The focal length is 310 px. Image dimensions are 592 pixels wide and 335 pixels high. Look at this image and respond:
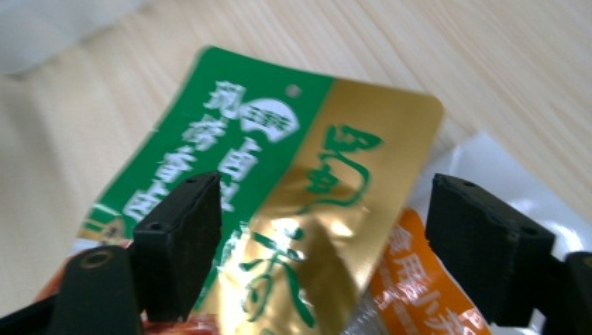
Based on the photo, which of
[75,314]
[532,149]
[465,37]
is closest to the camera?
[75,314]

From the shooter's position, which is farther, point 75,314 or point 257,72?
point 257,72

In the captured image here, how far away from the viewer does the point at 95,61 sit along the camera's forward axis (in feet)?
0.720

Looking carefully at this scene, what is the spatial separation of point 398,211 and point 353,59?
117 mm

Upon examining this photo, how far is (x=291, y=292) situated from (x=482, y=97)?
0.540 ft

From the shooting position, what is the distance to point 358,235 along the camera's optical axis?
0.132 meters

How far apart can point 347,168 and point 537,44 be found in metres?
0.164

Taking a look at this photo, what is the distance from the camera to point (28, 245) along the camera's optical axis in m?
0.186

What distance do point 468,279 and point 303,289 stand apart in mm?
69

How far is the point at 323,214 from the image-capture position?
0.137m

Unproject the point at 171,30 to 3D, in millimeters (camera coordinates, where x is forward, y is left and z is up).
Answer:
(221, 91, 100)

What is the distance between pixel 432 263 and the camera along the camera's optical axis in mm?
145

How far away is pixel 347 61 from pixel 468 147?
9.2 cm

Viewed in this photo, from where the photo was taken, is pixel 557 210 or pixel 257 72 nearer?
pixel 557 210

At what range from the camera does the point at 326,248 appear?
0.132 m

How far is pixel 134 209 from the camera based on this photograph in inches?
6.73

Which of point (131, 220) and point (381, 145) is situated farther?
point (131, 220)

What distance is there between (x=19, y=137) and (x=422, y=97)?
257 millimetres

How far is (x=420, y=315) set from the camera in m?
0.133

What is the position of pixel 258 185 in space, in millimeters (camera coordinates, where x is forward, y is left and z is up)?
(156, 19, -9)

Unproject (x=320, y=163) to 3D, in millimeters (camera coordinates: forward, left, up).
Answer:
(149, -12, 2)

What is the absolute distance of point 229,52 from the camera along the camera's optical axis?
0.203 m

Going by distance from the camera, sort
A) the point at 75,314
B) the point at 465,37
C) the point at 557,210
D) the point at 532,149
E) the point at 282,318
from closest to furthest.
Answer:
1. the point at 75,314
2. the point at 282,318
3. the point at 557,210
4. the point at 532,149
5. the point at 465,37
